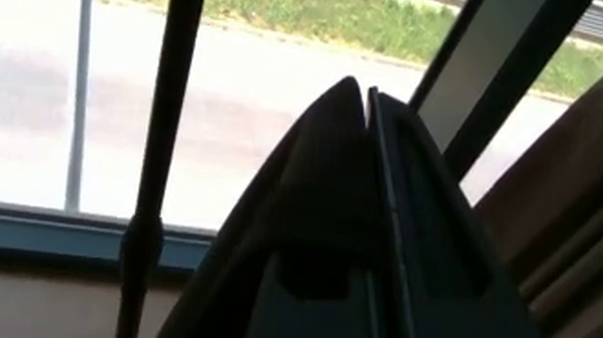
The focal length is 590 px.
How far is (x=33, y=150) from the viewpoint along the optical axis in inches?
56.73

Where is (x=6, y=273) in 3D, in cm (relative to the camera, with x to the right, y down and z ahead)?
(-64.2, 22.6, 131.7)

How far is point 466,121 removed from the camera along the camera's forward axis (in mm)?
981

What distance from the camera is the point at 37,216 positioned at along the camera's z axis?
55.58 inches

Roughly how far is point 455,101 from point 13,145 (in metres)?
1.047

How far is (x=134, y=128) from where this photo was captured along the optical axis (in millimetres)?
1391

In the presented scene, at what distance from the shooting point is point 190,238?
4.867 ft

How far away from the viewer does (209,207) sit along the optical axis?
157.1 centimetres

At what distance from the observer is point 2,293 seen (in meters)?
1.287

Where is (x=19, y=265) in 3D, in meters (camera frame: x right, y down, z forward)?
(-0.624, 0.214, 1.339)

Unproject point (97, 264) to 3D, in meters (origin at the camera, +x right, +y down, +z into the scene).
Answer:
(-0.467, 0.217, 1.389)

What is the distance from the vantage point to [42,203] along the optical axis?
1507 mm

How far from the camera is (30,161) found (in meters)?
1.461
